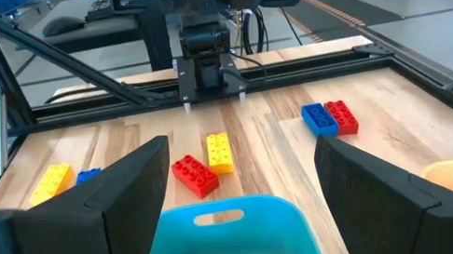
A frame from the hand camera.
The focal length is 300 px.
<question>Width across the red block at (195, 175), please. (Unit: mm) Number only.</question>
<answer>35</answer>
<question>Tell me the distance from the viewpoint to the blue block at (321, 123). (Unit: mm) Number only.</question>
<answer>456</answer>
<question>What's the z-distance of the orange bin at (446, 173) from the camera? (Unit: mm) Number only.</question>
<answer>286</answer>
